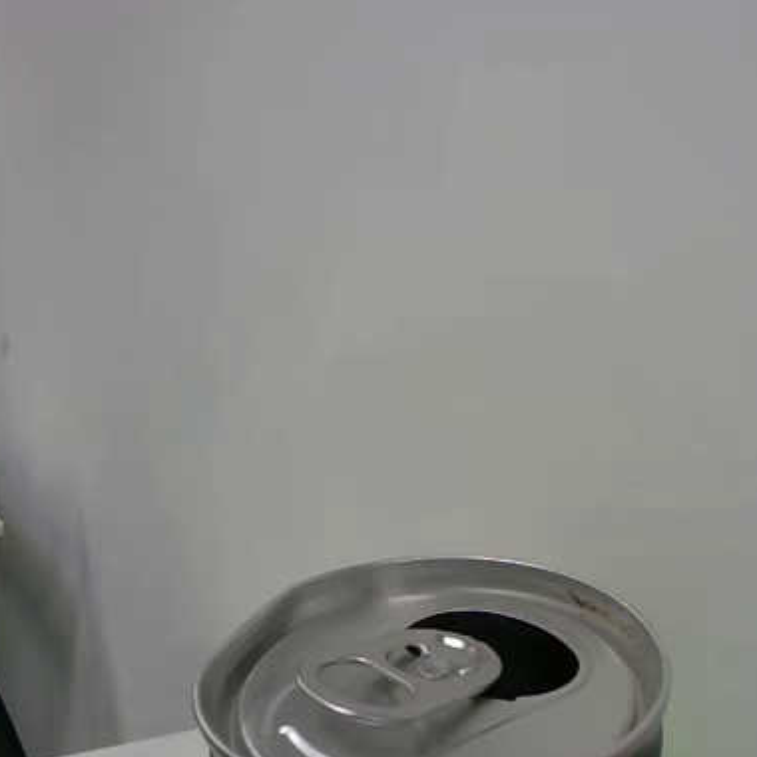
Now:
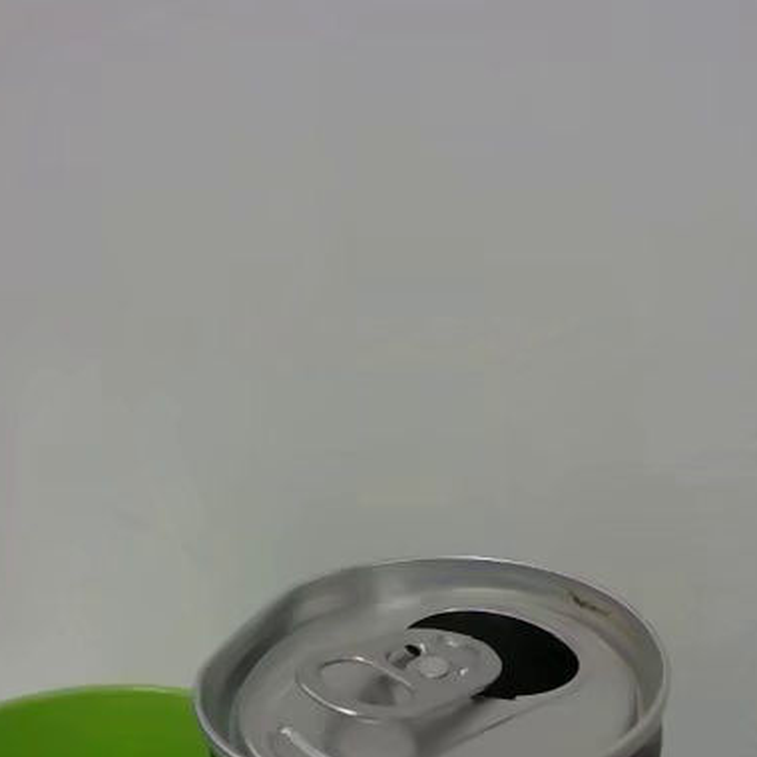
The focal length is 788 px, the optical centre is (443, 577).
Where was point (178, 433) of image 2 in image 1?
[492, 486]
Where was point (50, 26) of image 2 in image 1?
[417, 209]
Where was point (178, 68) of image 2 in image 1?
[523, 234]
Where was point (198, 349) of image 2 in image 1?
[518, 424]
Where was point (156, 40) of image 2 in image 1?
[507, 217]
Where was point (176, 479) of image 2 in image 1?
[486, 521]
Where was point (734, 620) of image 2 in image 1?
out of view
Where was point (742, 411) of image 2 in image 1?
out of view
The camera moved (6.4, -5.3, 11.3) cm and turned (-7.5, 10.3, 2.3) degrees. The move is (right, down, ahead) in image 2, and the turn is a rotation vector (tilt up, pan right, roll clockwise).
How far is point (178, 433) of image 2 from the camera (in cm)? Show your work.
In image 1: (492, 486)
Lens distortion: small
With the camera's turn undone = (492, 486) rotated by (7.5, -10.3, -2.3) degrees = (343, 379)
Disparity in x = 343 − 178 = 165 px
Pixels from centre = 343 − 443 = -100 px
Depth = (focal length × move right − pixels from centre × move ahead) / disparity = (788 × 6.4 − (-100) × 11.3) / 165 = (5043.2 − (-1130)) / 165 = 6173.2 / 165 = 37.4 cm
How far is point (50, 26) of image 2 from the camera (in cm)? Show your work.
In image 1: (417, 209)
Lens distortion: too large to triangulate
Depth by eye ≈ 35.8 cm
